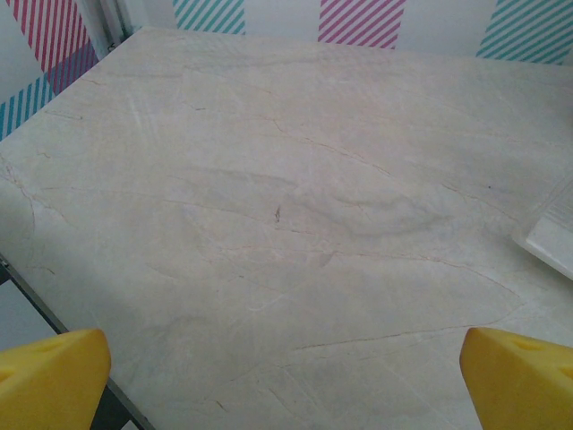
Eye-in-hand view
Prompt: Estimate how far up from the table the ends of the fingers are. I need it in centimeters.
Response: 6.8 centimetres

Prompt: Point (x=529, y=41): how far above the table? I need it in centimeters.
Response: 1.6 centimetres

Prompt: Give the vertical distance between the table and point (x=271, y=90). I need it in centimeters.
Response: 0.0 centimetres

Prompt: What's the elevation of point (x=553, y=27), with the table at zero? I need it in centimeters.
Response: 2.9 centimetres

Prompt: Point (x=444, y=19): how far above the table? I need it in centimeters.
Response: 2.7 centimetres

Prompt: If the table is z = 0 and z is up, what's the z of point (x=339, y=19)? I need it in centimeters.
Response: 1.7 centimetres

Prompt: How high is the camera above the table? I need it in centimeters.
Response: 16.1 centimetres

